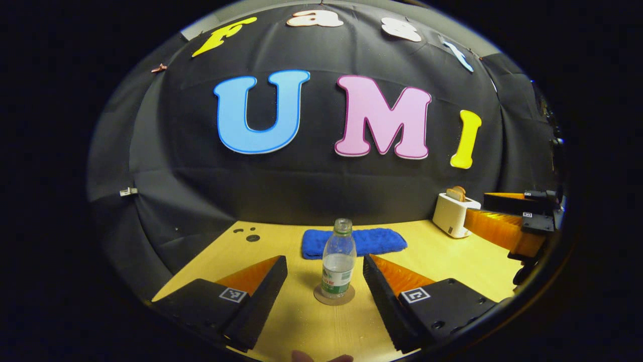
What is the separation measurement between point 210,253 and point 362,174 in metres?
0.590

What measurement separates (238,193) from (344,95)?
0.510 meters

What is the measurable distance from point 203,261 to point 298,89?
0.657 m

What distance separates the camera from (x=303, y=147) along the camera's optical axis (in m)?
0.466

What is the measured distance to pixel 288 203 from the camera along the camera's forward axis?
54.6 centimetres

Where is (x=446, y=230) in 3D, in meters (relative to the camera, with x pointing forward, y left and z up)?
(0.492, -0.489, -0.211)

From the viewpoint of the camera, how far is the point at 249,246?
46.3cm

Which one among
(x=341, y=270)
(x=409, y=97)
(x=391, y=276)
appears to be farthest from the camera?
(x=409, y=97)

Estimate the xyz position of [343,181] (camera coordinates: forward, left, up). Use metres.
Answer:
(0.523, -0.058, 0.011)

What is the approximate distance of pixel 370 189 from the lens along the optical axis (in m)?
0.543

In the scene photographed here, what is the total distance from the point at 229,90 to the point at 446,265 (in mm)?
913

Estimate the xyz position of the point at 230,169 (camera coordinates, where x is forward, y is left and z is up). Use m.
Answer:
(0.477, 0.314, 0.055)

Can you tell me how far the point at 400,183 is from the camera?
545 mm

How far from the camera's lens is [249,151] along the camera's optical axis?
452mm

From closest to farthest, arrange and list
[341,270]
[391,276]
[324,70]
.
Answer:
[391,276] → [341,270] → [324,70]

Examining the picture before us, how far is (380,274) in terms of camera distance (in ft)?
0.344

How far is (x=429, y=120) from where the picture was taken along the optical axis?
0.458m

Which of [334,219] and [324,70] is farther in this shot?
[334,219]

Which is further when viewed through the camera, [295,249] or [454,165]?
[454,165]

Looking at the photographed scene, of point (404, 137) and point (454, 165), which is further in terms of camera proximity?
point (454, 165)

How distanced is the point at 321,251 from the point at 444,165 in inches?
23.34

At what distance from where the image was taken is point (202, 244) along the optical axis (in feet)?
1.690

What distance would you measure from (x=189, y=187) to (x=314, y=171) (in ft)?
1.699
